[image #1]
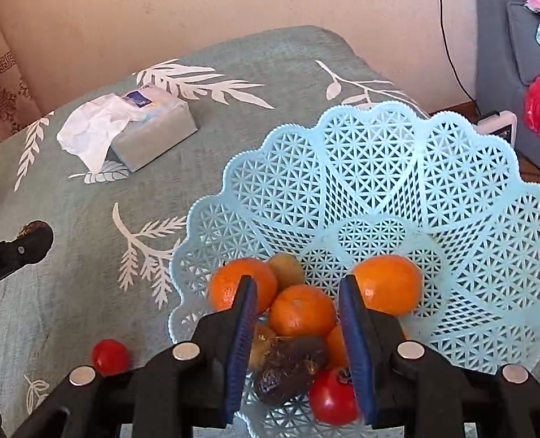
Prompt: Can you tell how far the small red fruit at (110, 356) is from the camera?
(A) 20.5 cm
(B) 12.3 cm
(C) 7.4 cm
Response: (A)

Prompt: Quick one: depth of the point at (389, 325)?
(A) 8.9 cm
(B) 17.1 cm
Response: (A)

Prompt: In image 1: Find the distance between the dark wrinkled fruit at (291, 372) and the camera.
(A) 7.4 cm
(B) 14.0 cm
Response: (B)

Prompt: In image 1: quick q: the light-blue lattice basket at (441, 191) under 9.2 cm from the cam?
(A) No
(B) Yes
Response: (A)

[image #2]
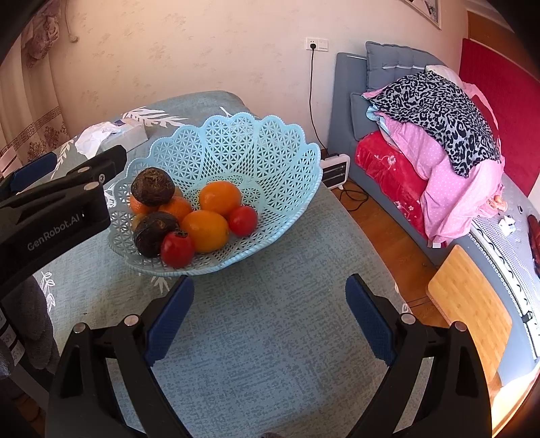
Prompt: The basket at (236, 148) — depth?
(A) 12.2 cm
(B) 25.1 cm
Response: (B)

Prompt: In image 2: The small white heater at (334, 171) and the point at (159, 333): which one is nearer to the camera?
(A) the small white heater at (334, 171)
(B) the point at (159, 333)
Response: (B)

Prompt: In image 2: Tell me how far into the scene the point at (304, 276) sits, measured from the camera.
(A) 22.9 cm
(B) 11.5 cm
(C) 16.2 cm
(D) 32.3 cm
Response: (C)

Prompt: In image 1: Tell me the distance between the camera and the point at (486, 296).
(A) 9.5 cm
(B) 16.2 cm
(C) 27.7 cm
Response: (B)

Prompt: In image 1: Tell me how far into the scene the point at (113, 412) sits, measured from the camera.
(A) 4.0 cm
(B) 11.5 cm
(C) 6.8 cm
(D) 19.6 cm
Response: (C)

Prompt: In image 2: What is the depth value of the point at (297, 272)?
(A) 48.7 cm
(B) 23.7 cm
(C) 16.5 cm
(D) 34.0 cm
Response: (C)

